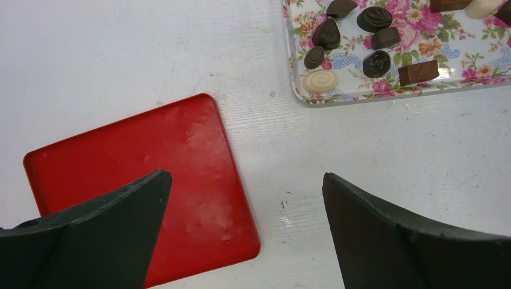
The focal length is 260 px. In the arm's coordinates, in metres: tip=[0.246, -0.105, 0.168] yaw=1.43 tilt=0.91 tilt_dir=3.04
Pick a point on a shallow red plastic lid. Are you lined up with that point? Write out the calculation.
Shallow red plastic lid: pixel (171, 138)
Going straight down, the gripper lands at: (258, 165)
Offset right in the image ≈ -0.105 m
Offset up in the image ≈ 0.031 m
Image right, in the arm's axes = (cos(yaw), sin(yaw)) = (cos(1.43), sin(1.43)) = (0.140, 0.990)
Image up, in the arm's axes = (-sin(yaw), cos(yaw)) = (-0.990, 0.140)
Move = offset right * image right + offset up * image up = -0.105 * (0.140, 0.990) + 0.031 * (-0.990, 0.140) = (-0.045, -0.100) m
Goal = tip + move = (0.246, -0.105) + (-0.045, -0.100) = (0.201, -0.205) m
Length of the move = sqrt((-0.045)^2 + (-0.100)^2) = 0.110 m
Lined up (within 0.02 m)? 0.110 >= 0.02, so no
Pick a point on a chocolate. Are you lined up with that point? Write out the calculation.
Chocolate: pixel (416, 73)
Going straight down, the gripper lands at: (258, 165)
Offset right in the image ≈ 0.171 m
Offset up in the image ≈ 0.102 m
Image right, in the arm's axes = (cos(yaw), sin(yaw)) = (cos(1.43), sin(1.43)) = (0.140, 0.990)
Image up, in the arm's axes = (-sin(yaw), cos(yaw)) = (-0.990, 0.140)
Move = offset right * image right + offset up * image up = 0.171 * (0.140, 0.990) + 0.102 * (-0.990, 0.140) = (-0.077, 0.184) m
Goal = tip + move = (0.246, -0.105) + (-0.077, 0.184) = (0.169, 0.079) m
Length of the move = sqrt((-0.077)^2 + 0.184^2) = 0.199 m
Lined up (within 0.02 m)? 0.199 >= 0.02, so no
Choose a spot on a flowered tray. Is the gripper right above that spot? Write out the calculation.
Flowered tray: pixel (467, 42)
Going straight down, the gripper lands at: (258, 165)
Offset right in the image ≈ 0.232 m
Offset up in the image ≈ 0.139 m
Image right, in the arm's axes = (cos(yaw), sin(yaw)) = (cos(1.43), sin(1.43)) = (0.140, 0.990)
Image up, in the arm's axes = (-sin(yaw), cos(yaw)) = (-0.990, 0.140)
Move = offset right * image right + offset up * image up = 0.232 * (0.140, 0.990) + 0.139 * (-0.990, 0.140) = (-0.105, 0.249) m
Goal = tip + move = (0.246, -0.105) + (-0.105, 0.249) = (0.141, 0.144) m
Length of the move = sqrt((-0.105)^2 + 0.249^2) = 0.270 m
Lined up (within 0.02 m)? 0.270 >= 0.02, so no
